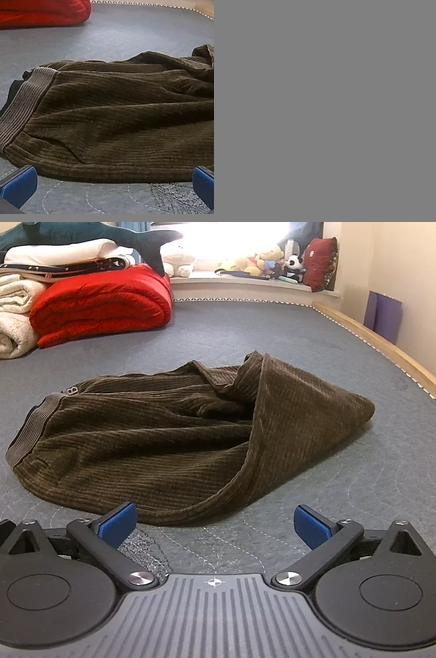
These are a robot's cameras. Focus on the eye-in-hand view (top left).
Does pixel <101, 193> appear deeper in the image than pixel <148, 92>? True or false?
=> False
distance from camera to pixel <90, 84> (inches)? Tell me briefly.
=> Looks like 15.7 inches.
Estimate the distance that separates pixel <148, 92> and pixel <140, 131>. Answer in inches. Tell me briefly.
=> Estimated: 3.4 inches.
Say whether pixel <140, 131> is located less than 7 inches from the camera that shot this. True or false?
=> False
Depth reading at pixel <204, 155> (inches)? Tell me briefly.
=> About 13.5 inches.
